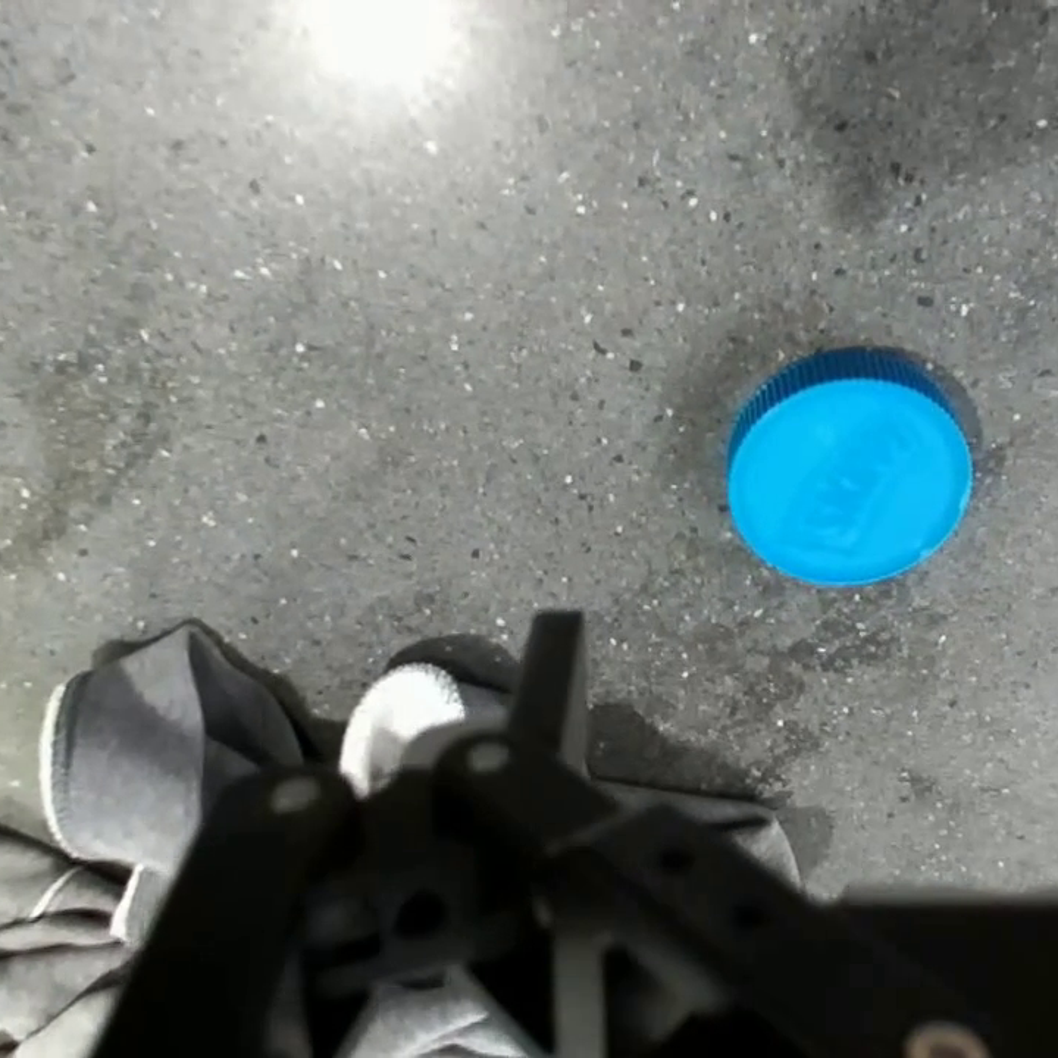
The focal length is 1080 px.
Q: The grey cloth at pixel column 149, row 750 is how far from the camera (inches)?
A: 13.7
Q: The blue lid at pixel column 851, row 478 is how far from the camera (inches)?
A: 12.4
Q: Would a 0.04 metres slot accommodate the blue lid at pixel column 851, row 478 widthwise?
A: No
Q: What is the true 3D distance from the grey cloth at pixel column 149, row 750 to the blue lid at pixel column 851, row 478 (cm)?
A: 24.0
